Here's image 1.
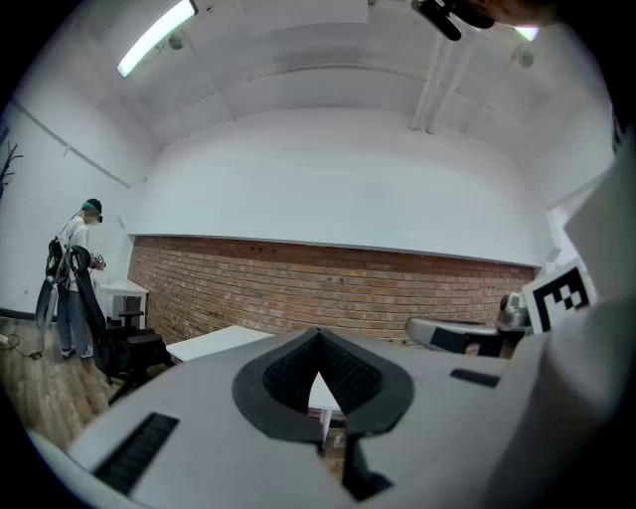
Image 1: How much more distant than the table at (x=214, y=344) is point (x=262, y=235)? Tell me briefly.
Close to 14.5 inches.
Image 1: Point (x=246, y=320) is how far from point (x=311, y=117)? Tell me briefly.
Estimated: 81.4 inches.
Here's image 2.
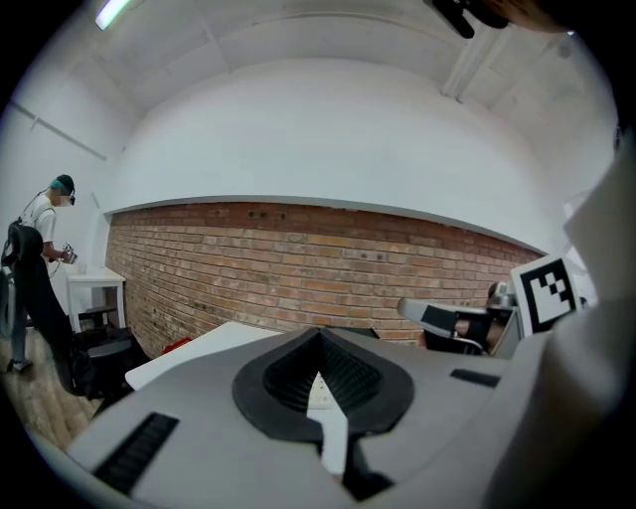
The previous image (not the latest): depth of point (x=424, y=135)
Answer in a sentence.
The depth is 44.8 inches.
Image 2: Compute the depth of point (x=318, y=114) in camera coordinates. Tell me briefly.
Roughly 27.5 inches from the viewpoint.
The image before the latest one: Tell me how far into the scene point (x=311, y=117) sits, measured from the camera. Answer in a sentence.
The depth is 51.0 inches.
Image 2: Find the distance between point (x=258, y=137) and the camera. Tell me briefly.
Roughly 27.6 inches from the viewpoint.
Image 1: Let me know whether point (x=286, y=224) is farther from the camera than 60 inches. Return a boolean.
False
